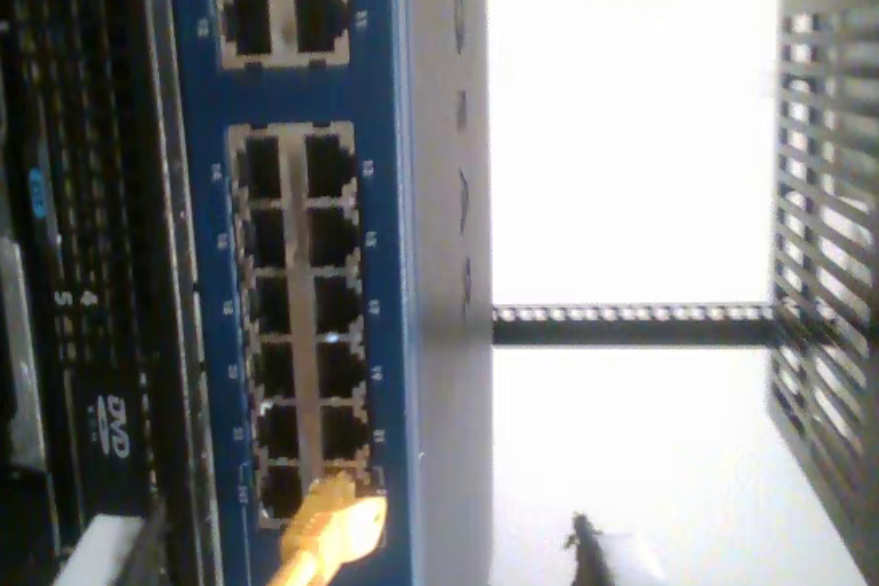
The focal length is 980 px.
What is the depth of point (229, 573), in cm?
22.0
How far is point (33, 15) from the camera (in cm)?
18.6
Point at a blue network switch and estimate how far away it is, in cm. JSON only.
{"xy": [334, 47], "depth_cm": 18.9}
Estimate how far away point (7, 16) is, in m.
0.186
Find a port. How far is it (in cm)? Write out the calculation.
Location: (343, 430)
Edge pixels: (345, 406), (345, 459)
Size in the image = 459 − 406 = 53 px
Physical size ≈ 1.2 cm
Depth = focal length × physical size / size in the image = 980 × 1.2 / 53 = 22.2 cm
